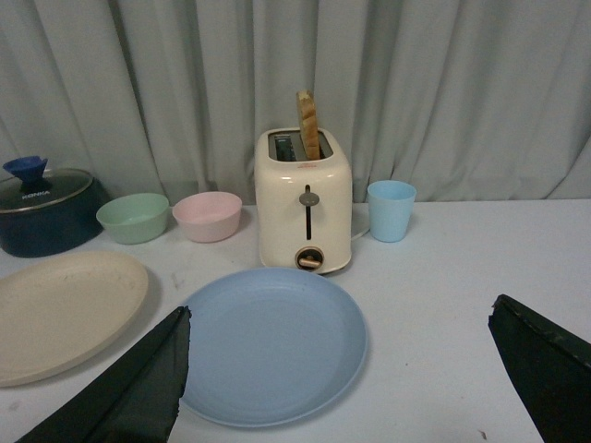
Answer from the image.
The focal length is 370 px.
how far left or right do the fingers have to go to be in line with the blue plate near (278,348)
Left by 0.028 metres.
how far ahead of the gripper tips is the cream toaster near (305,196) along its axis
0.328 metres.
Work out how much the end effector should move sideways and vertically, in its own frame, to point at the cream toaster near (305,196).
Right by 0.002 metres, then down by 0.122 metres.
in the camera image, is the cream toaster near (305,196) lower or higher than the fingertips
Higher.
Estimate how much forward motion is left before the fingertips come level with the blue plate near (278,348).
0.212 metres.
